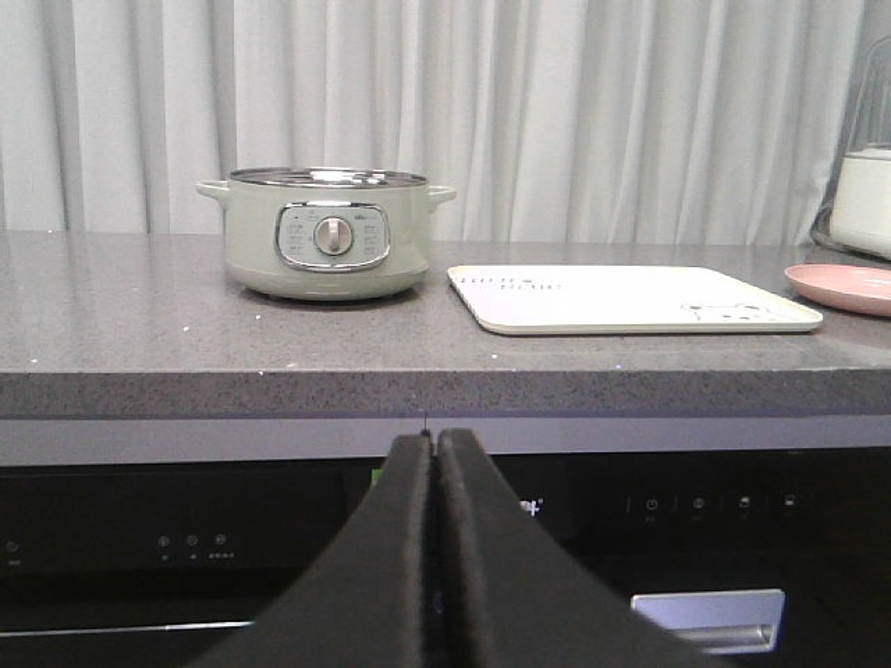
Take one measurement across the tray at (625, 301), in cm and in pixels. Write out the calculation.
True span: about 38.1 cm
Edge pixels: (462, 301), (791, 301)
Apparent span = 791 - 462 = 329 px
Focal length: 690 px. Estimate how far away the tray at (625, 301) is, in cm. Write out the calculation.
Depth = focal length * true span / apparent span = 690 * 38.1 / 329 = 79.9 cm
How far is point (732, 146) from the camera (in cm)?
121.5
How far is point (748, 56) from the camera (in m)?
1.172
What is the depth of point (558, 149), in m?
1.165
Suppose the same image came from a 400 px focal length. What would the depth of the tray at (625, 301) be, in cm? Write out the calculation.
Depth = focal length * true span / apparent span = 400 * 38.1 / 329 = 46.3 cm
